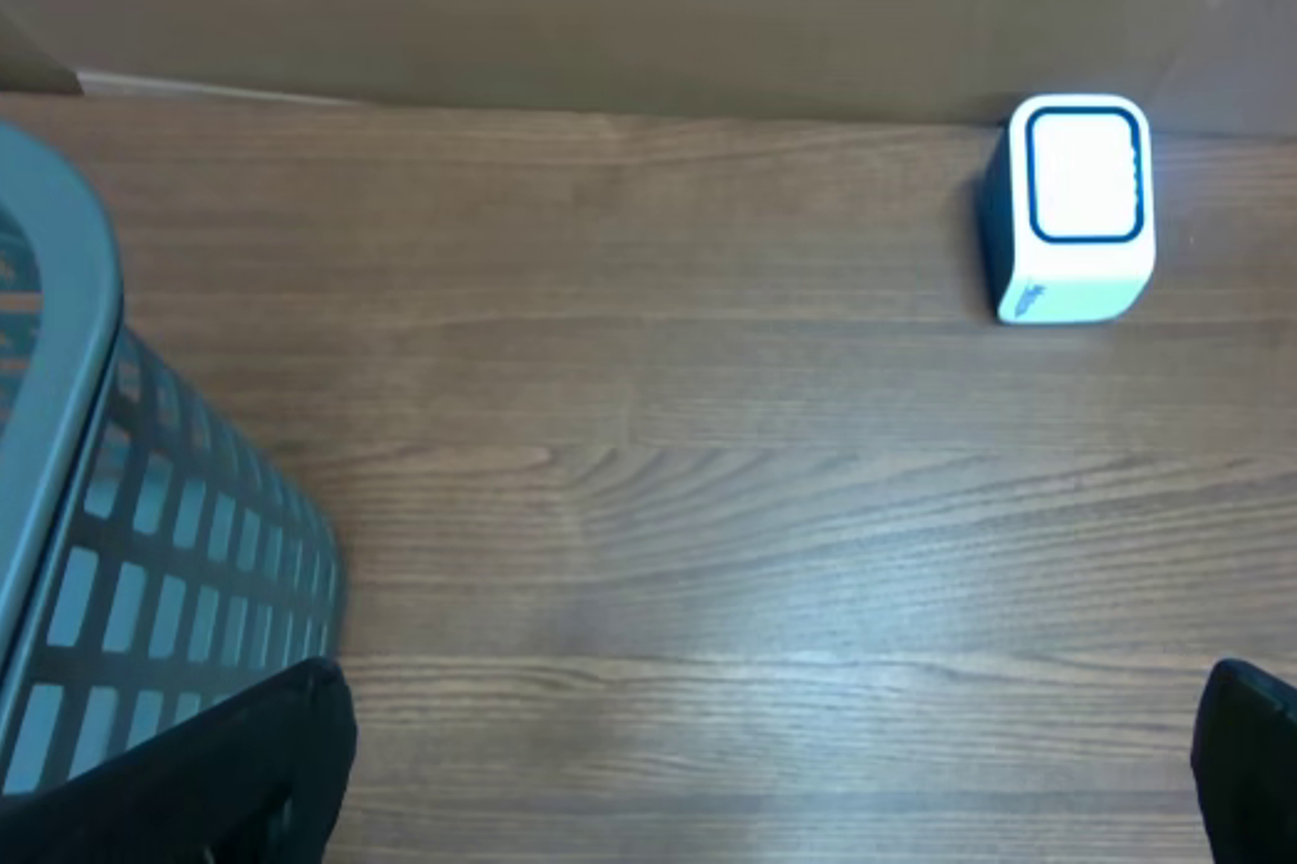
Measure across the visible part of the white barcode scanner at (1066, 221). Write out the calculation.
Real size ≈ 14.0 cm
Endpoints: (1060, 94), (1071, 321)
Size in pixels = √((1071 - 1060)² + (321 - 94)²) = 227 px
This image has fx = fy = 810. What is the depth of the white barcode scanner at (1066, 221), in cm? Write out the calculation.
Distance from the camera = focal length · real size / size in pixels = 810 · 14.0 / 227 = 50.0 cm
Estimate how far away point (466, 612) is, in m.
0.451
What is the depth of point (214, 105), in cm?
56.0
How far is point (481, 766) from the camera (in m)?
0.424
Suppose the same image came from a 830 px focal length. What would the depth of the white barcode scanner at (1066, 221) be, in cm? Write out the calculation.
Distance from the camera = focal length · real size / size in pixels = 830 · 14.0 / 227 = 51.2 cm
